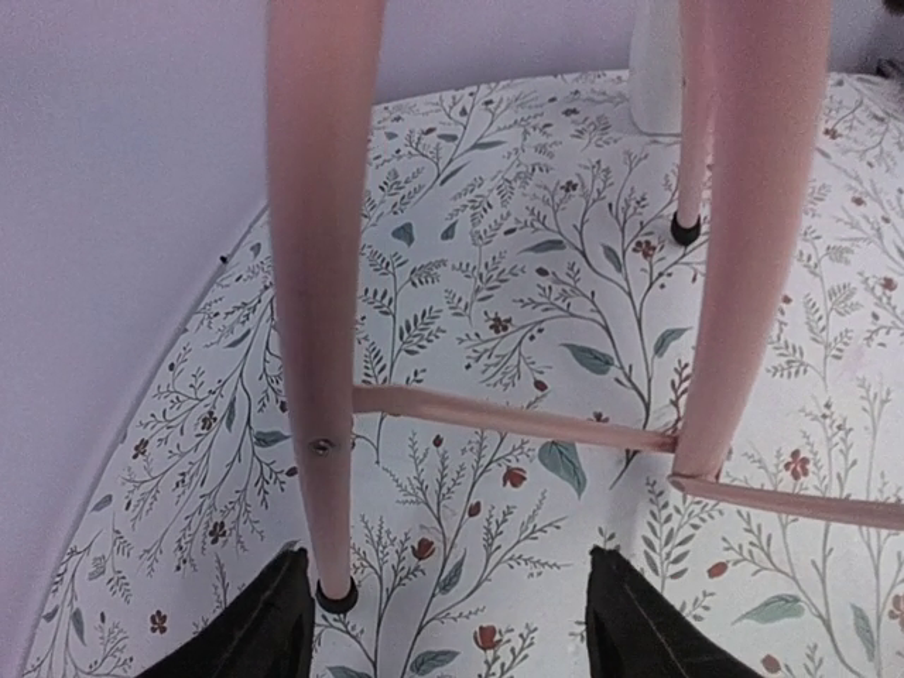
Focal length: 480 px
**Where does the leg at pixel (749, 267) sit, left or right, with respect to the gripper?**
right

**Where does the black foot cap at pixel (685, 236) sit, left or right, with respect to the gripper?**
right

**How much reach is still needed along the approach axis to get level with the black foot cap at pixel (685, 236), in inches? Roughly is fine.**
8 inches

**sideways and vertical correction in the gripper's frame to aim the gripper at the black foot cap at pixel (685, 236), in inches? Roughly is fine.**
right: 6 inches and up: 1 inch

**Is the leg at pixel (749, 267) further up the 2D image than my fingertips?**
yes

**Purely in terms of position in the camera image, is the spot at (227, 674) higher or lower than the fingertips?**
lower

